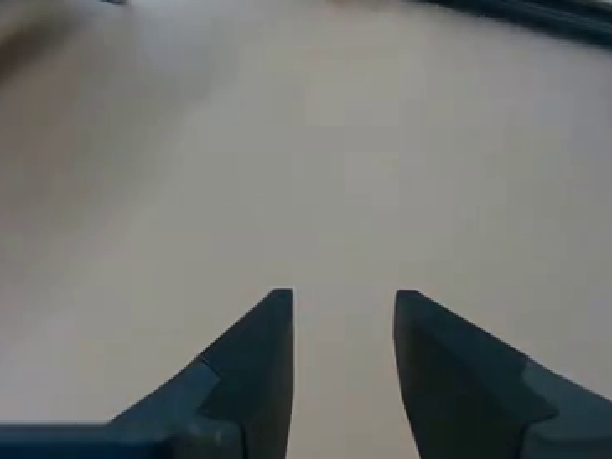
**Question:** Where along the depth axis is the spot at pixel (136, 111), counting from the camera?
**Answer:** 37.6 cm.

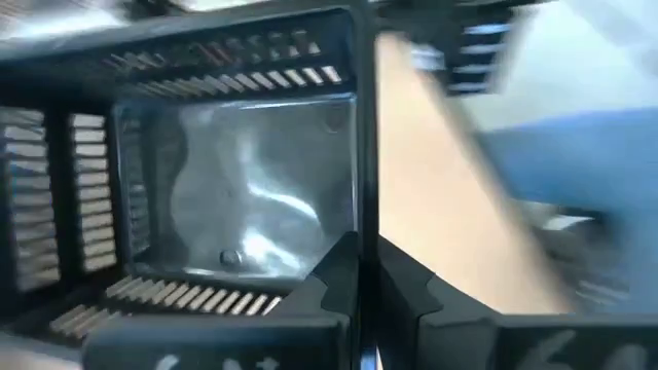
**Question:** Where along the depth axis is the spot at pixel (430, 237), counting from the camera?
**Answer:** 34.8 cm.

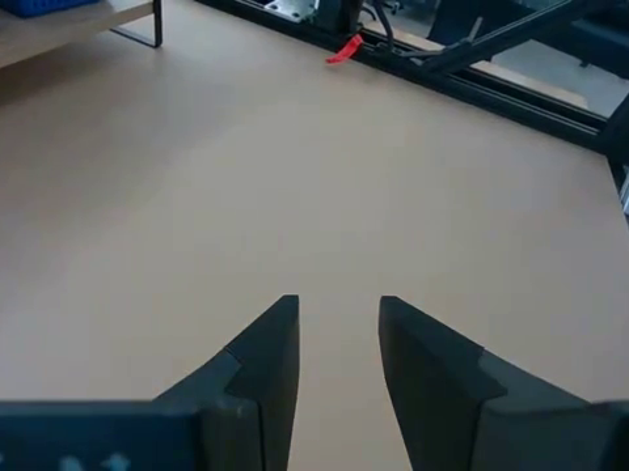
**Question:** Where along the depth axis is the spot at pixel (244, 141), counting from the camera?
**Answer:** 34.6 cm.

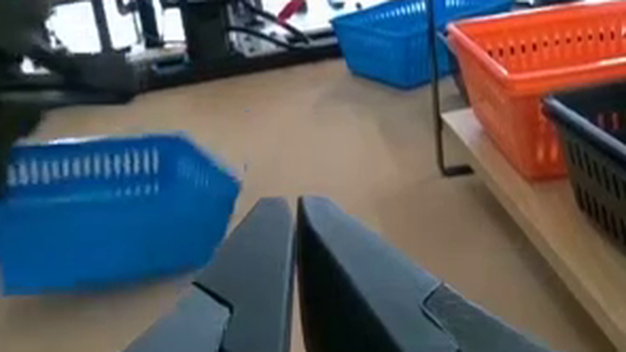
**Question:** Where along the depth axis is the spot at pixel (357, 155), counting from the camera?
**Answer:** 55.1 cm.

